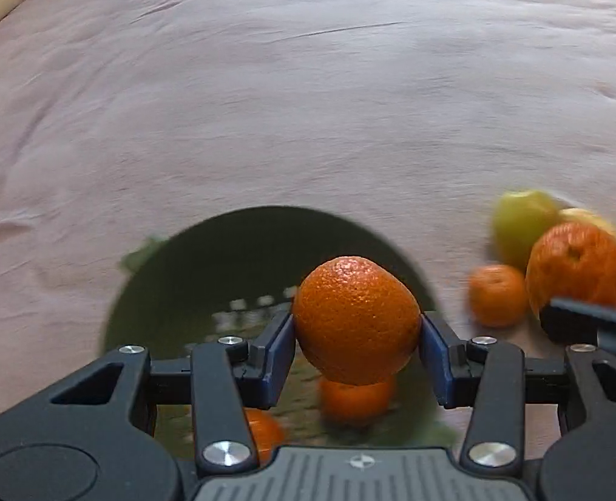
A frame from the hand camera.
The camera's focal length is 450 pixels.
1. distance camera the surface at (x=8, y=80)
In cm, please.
Roughly 66.2 cm from the viewpoint.
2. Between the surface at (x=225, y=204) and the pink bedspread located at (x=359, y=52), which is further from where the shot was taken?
The pink bedspread located at (x=359, y=52) is deeper.
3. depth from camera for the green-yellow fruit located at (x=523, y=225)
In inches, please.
Depth: 12.1 in.
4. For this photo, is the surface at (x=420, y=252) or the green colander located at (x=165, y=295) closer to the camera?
I'd say the green colander located at (x=165, y=295).
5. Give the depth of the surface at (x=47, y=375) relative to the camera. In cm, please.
Close to 31.1 cm.
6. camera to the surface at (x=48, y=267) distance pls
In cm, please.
About 38.0 cm.
